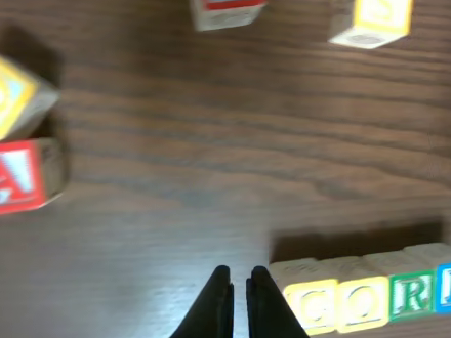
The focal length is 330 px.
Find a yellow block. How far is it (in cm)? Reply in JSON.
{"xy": [371, 4], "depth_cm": 16.4}
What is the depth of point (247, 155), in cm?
19.2
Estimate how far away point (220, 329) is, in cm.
6.6
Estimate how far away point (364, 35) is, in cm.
17.5
